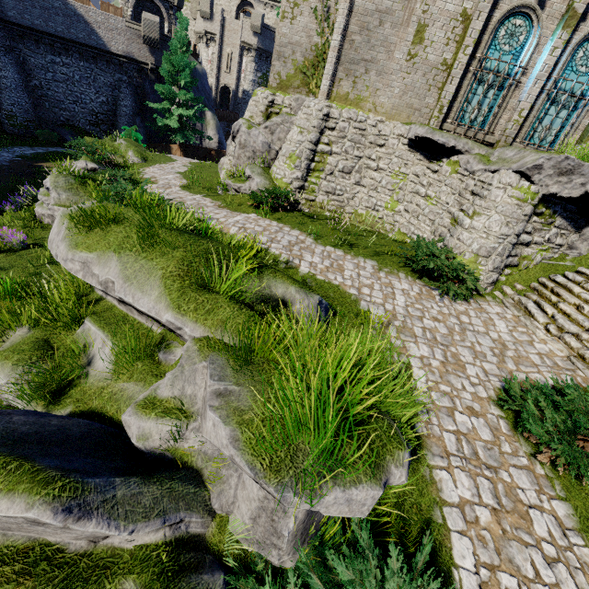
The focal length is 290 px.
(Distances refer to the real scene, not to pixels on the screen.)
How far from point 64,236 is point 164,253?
117 inches

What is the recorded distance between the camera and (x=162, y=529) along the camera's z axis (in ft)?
9.06

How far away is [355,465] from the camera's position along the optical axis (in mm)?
2412

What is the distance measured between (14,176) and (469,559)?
82.9ft

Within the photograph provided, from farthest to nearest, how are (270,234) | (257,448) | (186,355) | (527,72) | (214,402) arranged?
(527,72), (270,234), (186,355), (214,402), (257,448)

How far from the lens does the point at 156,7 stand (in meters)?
31.2

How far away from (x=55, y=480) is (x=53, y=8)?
36.3 m

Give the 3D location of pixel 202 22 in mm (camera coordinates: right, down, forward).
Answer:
(-12513, -36793, 39844)

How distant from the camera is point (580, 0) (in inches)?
395

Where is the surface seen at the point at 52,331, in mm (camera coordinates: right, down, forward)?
(-5008, 773, 6105)

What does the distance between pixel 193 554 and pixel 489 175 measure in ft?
39.0

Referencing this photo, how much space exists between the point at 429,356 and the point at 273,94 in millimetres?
15083

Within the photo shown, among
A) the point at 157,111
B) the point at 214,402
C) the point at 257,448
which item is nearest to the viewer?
the point at 257,448

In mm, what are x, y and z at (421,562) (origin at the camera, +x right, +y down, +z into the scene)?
(1266, 2665, 2926)

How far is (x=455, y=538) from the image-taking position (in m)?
3.61

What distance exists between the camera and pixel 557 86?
455 inches

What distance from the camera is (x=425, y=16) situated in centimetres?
1109

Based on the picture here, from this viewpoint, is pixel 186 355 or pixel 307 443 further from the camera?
pixel 186 355

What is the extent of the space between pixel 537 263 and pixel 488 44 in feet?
28.2

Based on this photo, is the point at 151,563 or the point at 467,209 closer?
the point at 151,563

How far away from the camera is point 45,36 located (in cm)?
2405

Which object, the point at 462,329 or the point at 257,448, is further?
the point at 462,329

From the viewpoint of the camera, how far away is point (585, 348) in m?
7.01
